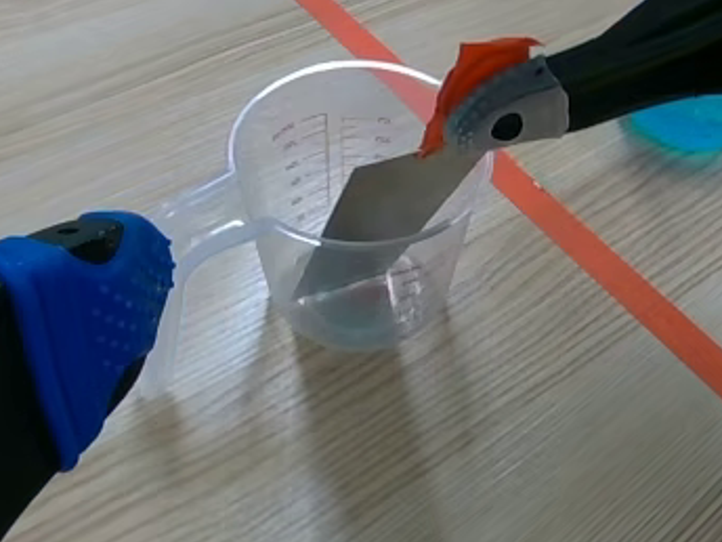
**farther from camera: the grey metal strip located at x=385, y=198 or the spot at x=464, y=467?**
spot at x=464, y=467

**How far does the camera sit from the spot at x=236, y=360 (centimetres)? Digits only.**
33.9

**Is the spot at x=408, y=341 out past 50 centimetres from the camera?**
No.

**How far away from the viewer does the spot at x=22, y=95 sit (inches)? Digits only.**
16.9

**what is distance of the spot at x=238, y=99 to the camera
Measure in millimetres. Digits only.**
435

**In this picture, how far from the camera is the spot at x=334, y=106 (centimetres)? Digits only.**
32.7

